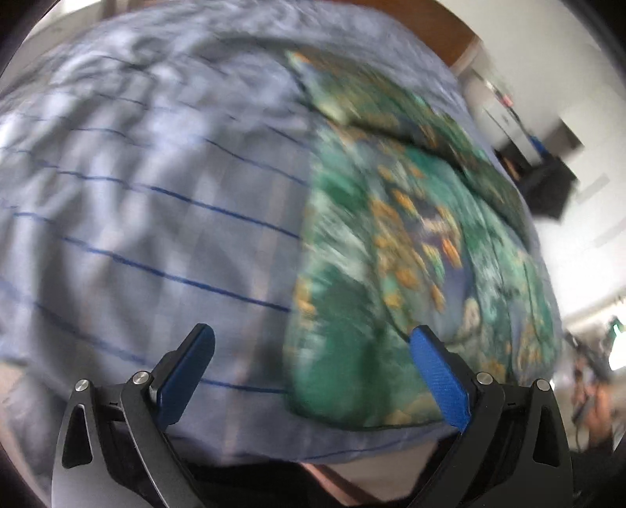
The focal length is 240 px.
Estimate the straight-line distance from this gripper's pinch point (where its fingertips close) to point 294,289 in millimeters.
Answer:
25

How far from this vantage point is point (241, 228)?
14.6 centimetres

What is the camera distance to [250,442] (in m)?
0.107

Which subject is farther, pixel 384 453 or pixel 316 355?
pixel 384 453

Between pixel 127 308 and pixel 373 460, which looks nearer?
pixel 127 308

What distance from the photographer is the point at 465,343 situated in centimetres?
16.6

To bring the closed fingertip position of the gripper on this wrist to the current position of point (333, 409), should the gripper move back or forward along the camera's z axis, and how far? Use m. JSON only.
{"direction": "back", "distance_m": 0.028}

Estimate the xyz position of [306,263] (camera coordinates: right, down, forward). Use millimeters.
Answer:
(-3, 2, 150)

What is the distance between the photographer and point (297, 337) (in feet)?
0.419

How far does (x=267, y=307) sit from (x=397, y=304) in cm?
7.8

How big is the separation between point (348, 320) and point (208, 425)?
9.8 centimetres

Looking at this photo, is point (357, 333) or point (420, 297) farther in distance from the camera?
point (420, 297)

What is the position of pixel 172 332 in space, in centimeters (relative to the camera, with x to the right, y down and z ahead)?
(-7.4, 3.8, 10.9)

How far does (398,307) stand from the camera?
0.139 metres

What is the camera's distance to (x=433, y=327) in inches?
5.89

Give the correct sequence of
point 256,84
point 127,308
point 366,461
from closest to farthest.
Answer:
point 127,308
point 366,461
point 256,84

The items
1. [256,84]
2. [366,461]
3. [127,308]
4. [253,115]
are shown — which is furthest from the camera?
[256,84]

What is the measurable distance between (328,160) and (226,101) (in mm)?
123

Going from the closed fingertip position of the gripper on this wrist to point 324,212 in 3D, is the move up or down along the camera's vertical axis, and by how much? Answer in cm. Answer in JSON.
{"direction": "up", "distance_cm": 6.6}

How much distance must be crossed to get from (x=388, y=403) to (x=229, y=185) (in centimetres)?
16.9

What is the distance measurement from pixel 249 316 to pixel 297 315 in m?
0.027

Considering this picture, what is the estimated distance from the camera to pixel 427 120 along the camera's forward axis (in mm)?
324

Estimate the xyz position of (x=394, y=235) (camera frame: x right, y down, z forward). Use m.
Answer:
(0.060, -0.018, 0.168)

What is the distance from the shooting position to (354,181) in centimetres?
17.8

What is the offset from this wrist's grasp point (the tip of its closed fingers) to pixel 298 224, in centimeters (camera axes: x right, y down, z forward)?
(-0.8, -6.0, 3.4)

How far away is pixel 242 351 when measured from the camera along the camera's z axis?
0.122 meters

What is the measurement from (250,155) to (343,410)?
181mm
